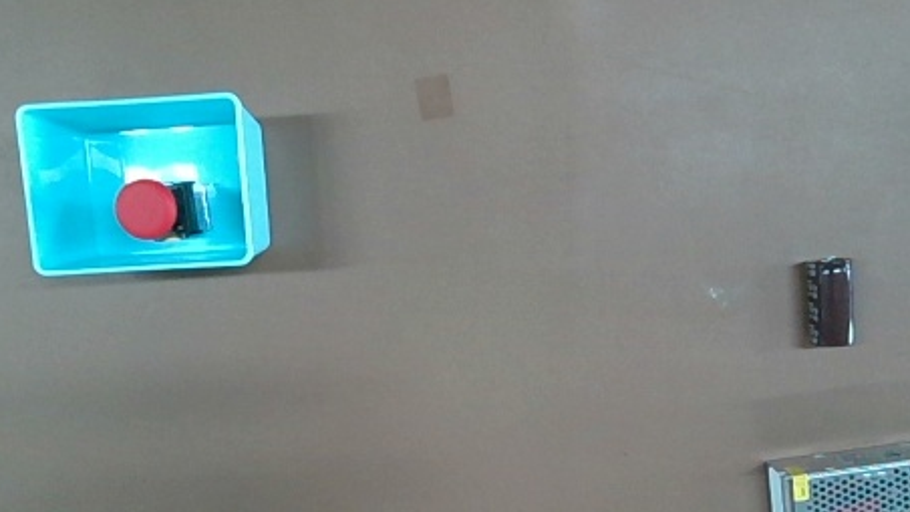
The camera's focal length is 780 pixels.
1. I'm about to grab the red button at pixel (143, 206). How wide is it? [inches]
Looks like 1.6 in.
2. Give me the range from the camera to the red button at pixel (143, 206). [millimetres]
Approximately 493 mm.
